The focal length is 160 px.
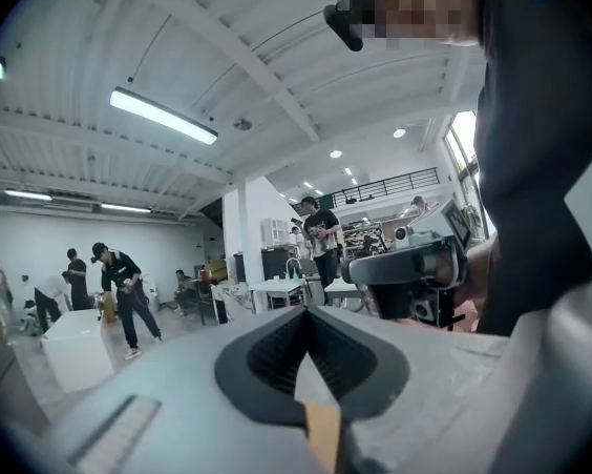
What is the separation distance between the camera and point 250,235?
103.45 inches

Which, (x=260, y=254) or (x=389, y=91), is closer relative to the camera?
(x=389, y=91)

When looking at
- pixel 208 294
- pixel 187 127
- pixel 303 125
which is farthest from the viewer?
pixel 208 294

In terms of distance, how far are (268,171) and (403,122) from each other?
2.202 metres

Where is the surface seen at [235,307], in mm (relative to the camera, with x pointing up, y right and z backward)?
(-1101, -942, -2311)

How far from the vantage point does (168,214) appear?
13.659 feet

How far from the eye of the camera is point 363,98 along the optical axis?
1445 millimetres

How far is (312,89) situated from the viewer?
133.4 centimetres

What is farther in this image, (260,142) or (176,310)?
(176,310)

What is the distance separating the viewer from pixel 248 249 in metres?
2.603

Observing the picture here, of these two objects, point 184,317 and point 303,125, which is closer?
point 303,125

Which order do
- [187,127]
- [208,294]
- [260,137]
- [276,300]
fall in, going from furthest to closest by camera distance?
[208,294] > [276,300] > [260,137] > [187,127]

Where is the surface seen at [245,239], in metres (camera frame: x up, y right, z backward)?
(-0.040, -0.864, -2.641)

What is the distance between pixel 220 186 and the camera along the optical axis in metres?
3.051

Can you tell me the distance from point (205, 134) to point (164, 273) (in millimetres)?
4490

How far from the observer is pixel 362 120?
166.6 centimetres

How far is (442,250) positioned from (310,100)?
2.091 meters

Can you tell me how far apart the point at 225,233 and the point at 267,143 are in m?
2.028

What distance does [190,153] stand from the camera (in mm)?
2093

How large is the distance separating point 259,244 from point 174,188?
7.973 feet

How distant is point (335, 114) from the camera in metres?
1.726

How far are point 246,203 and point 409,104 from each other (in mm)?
2858

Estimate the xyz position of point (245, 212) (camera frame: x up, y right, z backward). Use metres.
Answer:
(0.411, -0.878, -2.655)
